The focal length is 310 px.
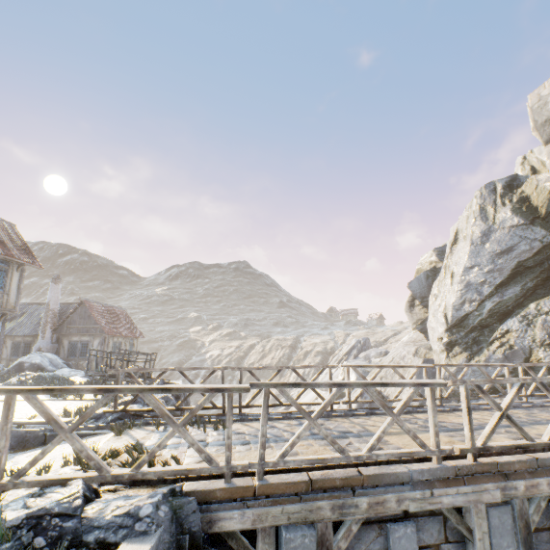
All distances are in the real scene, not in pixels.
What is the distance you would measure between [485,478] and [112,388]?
531 cm

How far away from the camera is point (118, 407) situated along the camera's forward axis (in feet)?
26.6

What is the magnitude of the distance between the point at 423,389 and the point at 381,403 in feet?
72.4

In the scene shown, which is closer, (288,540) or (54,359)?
(288,540)

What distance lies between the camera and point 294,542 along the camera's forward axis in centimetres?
354

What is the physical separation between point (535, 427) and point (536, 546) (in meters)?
2.99

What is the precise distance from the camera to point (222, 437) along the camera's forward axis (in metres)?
5.94

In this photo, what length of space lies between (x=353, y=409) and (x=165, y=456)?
5.35 m

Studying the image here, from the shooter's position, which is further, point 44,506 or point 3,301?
point 3,301

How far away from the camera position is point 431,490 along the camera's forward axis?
161 inches

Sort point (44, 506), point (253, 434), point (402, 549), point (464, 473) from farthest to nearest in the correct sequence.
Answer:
1. point (253, 434)
2. point (464, 473)
3. point (402, 549)
4. point (44, 506)

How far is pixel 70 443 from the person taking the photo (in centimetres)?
352

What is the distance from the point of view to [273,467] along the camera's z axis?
12.6 ft

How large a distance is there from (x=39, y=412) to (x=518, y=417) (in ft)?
32.7

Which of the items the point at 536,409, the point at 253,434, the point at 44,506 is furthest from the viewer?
the point at 536,409

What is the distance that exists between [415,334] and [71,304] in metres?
33.9

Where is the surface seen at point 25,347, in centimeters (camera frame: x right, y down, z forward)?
(-2116, 623, 2626)

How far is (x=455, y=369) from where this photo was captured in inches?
766

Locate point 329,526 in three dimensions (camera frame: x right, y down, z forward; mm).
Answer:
(691, 3169, 3739)

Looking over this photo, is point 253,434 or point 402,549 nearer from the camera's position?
point 402,549

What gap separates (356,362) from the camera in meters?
34.4

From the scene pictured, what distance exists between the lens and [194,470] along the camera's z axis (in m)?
3.68

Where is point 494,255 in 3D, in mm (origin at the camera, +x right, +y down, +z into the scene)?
(13373, -1105, 18612)
